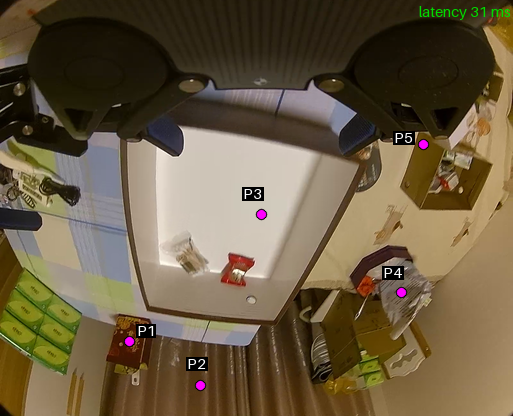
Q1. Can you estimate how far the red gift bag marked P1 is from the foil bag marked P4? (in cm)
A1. 111.7 cm.

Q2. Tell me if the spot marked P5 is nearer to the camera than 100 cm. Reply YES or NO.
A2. YES.

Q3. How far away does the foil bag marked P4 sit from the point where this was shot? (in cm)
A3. 94.0 cm.

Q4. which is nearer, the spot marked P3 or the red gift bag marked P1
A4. The spot marked P3.

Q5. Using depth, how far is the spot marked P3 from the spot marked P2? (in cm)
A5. 146.8 cm.

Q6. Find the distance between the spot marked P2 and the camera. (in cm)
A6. 124.4 cm.

